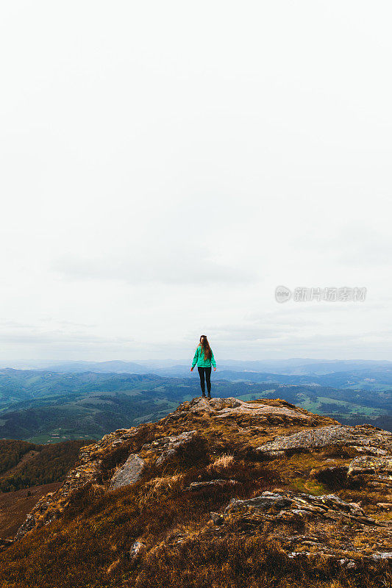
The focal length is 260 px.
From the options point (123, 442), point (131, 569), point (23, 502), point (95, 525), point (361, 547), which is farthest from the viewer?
point (23, 502)

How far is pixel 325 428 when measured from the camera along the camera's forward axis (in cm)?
1482

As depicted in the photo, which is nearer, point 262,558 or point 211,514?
point 262,558

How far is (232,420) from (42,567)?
12.7 m

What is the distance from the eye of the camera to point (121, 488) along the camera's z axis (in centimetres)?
1268

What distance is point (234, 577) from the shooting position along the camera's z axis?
16.8 ft

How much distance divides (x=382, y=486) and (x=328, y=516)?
3800 mm

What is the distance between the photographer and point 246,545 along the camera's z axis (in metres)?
5.95

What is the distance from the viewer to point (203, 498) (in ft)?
30.5

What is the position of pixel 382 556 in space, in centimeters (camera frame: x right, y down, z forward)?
(350, 495, 493)

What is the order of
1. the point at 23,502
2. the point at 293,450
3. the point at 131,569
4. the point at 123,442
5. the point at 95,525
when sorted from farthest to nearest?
the point at 23,502
the point at 123,442
the point at 293,450
the point at 95,525
the point at 131,569

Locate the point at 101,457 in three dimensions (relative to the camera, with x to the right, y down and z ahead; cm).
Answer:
(-641, 1115, 1784)

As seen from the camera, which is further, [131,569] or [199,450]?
[199,450]

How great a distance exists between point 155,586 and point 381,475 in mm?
9007

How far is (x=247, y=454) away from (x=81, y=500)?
8.93 m

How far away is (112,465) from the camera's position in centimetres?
1667

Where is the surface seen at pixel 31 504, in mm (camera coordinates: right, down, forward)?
(-19646, 25241, 31375)

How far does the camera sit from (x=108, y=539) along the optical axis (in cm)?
836

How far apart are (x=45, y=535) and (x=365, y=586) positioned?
1166cm

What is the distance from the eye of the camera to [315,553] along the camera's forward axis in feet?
17.6

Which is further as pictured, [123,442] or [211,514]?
[123,442]

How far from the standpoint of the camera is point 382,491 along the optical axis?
351 inches

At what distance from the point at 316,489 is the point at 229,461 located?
4.23 metres
